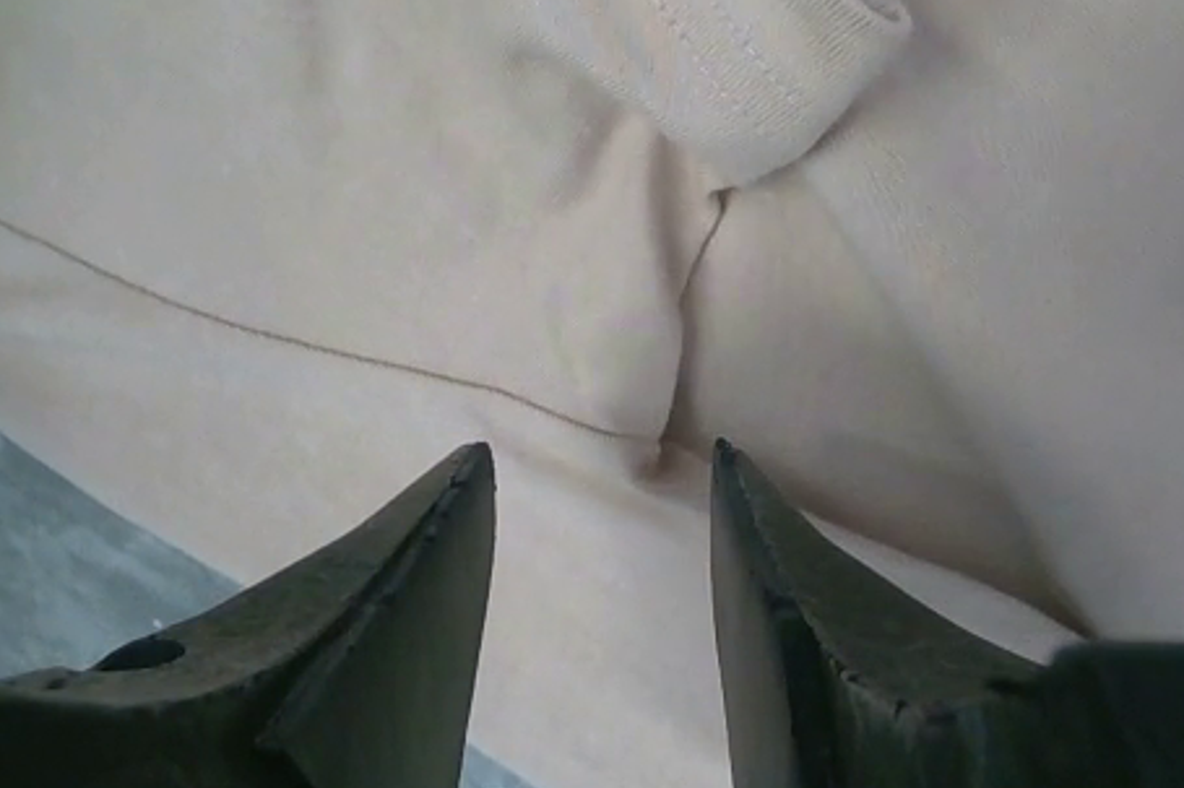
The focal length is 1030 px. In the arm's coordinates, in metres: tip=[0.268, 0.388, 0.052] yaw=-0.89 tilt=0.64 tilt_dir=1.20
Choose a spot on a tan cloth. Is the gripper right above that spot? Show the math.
Tan cloth: at (297, 107)
Spot straight below the gripper: (673, 391)
Gap right in the image ≈ -0.073 m
Gap up in the image ≈ 0.046 m
Image right, in the arm's axes = (cos(yaw), sin(yaw)) = (cos(-0.89), sin(-0.89)) = (0.629, -0.777)
Image up, in the arm's axes = (-sin(yaw), cos(yaw)) = (0.777, 0.629)
Move = gap right × image right + gap up × image up = -0.073 × (0.629, -0.777) + 0.046 × (0.777, 0.629) = (-0.010, 0.086) m
New position = tip + move = (0.268, 0.388) + (-0.010, 0.086) = (0.258, 0.474) m
Length of the move = √((-0.010)² + 0.086²) = 0.087 m
Lined up (within 0.02 m)? 0.087 ≥ 0.02, so no
